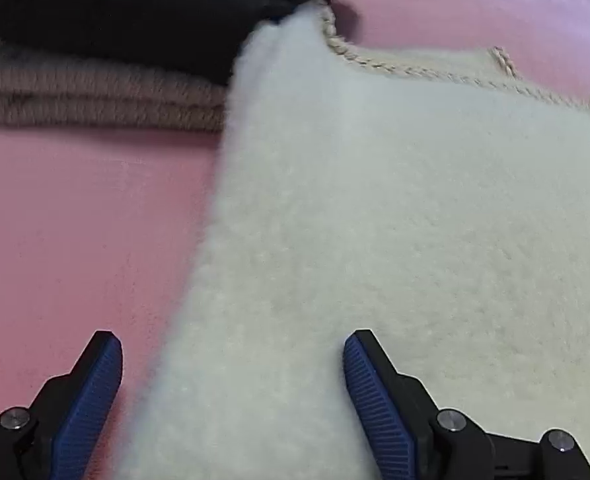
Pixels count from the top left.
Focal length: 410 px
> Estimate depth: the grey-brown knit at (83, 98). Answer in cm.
About 19.8 cm.
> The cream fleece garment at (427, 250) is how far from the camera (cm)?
About 15.3 cm.
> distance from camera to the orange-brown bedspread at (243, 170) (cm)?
There isn't an orange-brown bedspread in this view.
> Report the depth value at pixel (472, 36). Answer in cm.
About 31.5 cm.
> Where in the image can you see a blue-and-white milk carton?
The camera can't see the blue-and-white milk carton from here.
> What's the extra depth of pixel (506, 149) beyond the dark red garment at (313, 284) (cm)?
There isn't a dark red garment in this view.
